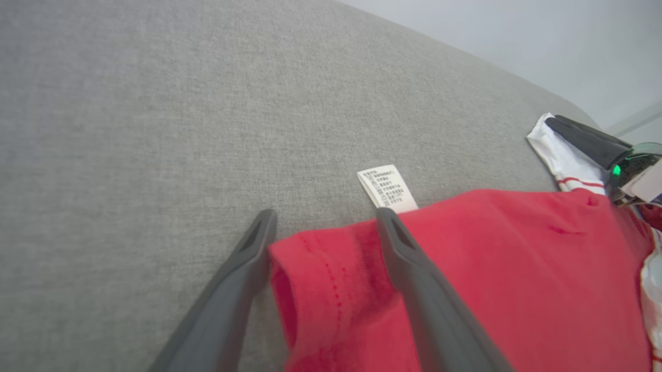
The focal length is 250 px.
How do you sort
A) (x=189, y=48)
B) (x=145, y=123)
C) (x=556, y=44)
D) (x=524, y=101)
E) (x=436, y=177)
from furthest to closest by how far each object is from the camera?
(x=556, y=44)
(x=524, y=101)
(x=436, y=177)
(x=189, y=48)
(x=145, y=123)

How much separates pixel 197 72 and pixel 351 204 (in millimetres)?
99

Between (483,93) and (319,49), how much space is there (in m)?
0.193

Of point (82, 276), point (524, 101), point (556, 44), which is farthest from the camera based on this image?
point (556, 44)

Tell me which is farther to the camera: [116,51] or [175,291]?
[116,51]

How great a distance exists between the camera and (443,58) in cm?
26.3

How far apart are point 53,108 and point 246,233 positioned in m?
0.086

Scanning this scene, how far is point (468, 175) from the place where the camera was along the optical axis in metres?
0.177

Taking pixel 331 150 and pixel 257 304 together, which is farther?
pixel 331 150

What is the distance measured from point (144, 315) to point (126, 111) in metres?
0.079

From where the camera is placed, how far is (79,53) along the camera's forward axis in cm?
10.0

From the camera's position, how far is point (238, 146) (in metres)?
0.112

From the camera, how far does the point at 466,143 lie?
0.643ft

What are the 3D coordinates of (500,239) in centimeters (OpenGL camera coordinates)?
(10.1, -2.5, -14.9)

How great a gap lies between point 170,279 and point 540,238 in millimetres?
224

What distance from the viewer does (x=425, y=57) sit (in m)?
0.243

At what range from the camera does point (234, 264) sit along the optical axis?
78mm

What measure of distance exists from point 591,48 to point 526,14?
0.263m

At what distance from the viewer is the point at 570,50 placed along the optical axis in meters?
0.566

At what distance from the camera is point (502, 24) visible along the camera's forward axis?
0.480 m

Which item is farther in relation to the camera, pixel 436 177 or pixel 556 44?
pixel 556 44

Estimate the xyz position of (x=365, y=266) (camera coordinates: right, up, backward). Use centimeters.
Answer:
(1.3, -2.7, -10.0)

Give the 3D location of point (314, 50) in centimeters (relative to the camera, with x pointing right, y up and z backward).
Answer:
(-1.2, 10.0, -16.9)
